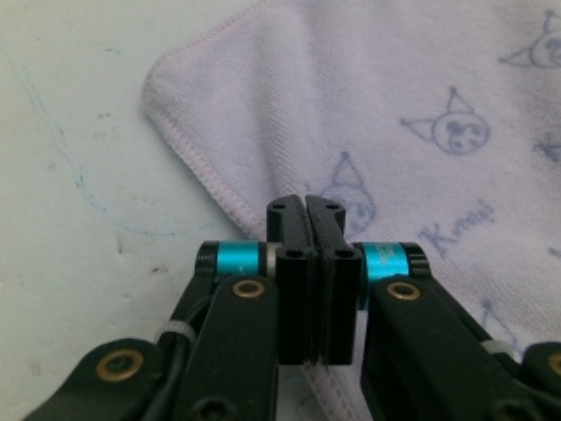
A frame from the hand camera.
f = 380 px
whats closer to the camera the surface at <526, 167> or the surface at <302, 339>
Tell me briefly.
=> Closer: the surface at <302, 339>
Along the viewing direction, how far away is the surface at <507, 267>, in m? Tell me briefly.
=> 0.117 m or so.
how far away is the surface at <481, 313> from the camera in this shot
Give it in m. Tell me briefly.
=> 0.107 m.
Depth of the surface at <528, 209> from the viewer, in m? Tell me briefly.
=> It's about 0.126 m away.
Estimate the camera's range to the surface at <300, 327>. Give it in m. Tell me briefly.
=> Approximately 0.080 m.
